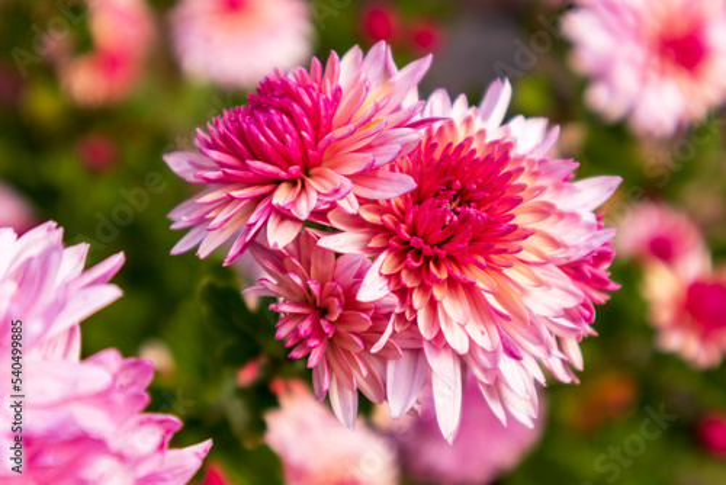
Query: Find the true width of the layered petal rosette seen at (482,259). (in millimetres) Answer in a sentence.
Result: The estimated width of the layered petal rosette seen at (482,259) is 62 mm.
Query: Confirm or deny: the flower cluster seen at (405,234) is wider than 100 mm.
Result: no
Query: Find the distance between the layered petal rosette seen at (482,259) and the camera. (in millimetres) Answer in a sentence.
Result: In camera coordinates, the layered petal rosette seen at (482,259) has a depth of 176 mm.
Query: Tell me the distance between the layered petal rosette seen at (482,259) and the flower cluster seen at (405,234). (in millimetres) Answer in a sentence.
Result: The Euclidean distance from the layered petal rosette seen at (482,259) to the flower cluster seen at (405,234) measures 14 mm.
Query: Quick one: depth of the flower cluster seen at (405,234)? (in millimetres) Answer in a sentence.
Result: In camera coordinates, the flower cluster seen at (405,234) has a depth of 176 mm.
